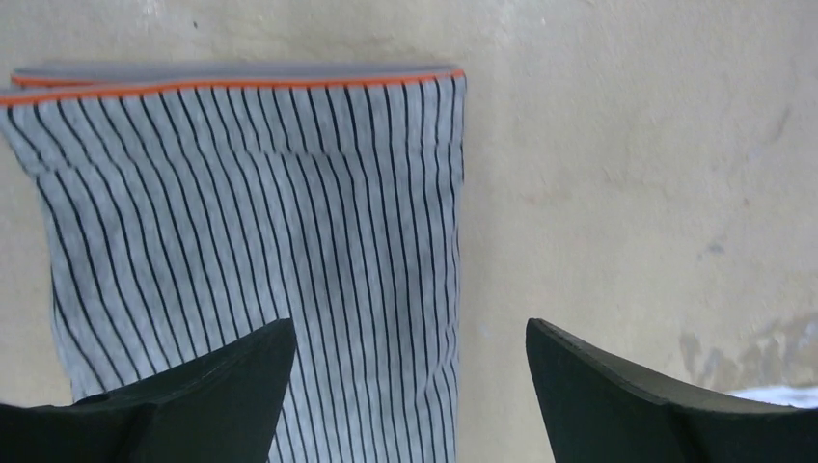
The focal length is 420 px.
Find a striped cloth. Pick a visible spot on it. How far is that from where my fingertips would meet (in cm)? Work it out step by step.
Where the fingertips would meet: at (409, 340), depth ≈ 14.6 cm
Striped cloth: at (248, 197), depth ≈ 17.4 cm
Ahead = object depth - fingertip depth = 17.4 - 14.6 = 2.8 cm
Right of the fingertips ≈ -6.8 cm
Down from the fingertips ≈ -5.3 cm
Distance = √(ahead² + right² + down²) = √(2.8² + (-6.8)² + (-5.3)²) = 9.1 cm
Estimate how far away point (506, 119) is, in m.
0.19
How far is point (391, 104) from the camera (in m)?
0.17
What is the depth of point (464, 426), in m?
0.23
